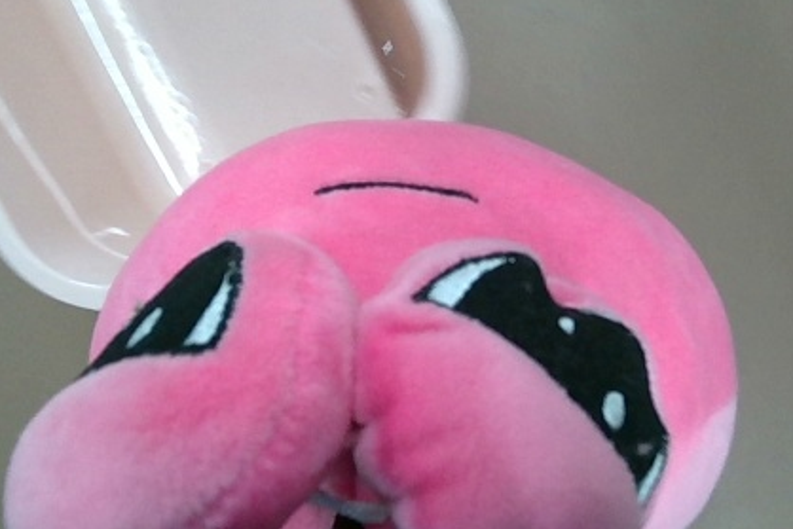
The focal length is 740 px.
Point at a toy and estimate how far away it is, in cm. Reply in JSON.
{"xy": [416, 328], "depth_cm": 10.7}
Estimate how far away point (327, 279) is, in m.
0.111
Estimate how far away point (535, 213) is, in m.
0.155
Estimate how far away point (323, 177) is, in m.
0.154
